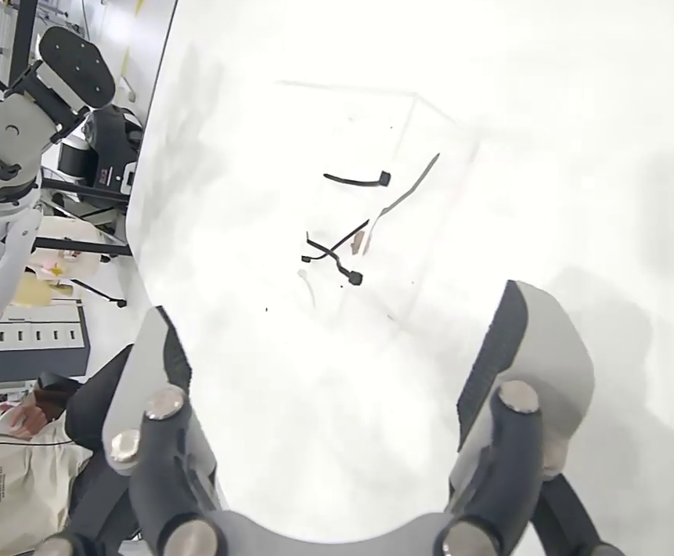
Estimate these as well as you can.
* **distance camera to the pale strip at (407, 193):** 18 cm
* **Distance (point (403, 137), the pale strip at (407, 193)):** 3 cm
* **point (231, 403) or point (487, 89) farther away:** Point (231, 403)
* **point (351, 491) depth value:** 20 cm
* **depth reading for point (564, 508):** 8 cm
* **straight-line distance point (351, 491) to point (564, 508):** 15 cm
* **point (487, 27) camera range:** 15 cm
